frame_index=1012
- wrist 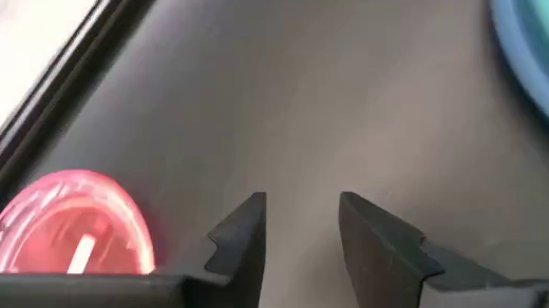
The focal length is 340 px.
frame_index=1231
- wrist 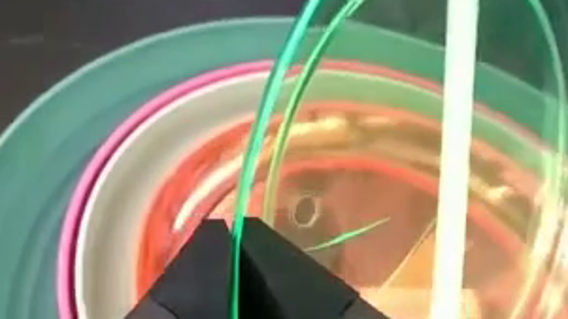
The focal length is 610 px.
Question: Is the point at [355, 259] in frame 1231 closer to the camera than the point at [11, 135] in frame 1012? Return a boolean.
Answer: true

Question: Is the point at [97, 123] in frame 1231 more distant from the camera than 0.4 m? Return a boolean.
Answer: false

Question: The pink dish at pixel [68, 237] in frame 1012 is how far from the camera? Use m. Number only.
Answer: 0.24

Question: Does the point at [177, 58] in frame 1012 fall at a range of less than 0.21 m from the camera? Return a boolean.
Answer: false

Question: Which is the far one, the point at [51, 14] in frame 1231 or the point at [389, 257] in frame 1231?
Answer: point at [51, 14] in frame 1231

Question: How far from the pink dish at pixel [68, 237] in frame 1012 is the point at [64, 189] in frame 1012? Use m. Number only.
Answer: 0.04

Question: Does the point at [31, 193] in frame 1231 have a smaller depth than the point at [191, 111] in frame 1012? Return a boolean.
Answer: true

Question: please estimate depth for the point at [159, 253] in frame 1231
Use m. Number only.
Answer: 0.19

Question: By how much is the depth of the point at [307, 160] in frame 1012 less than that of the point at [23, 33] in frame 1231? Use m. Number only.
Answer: 0.09

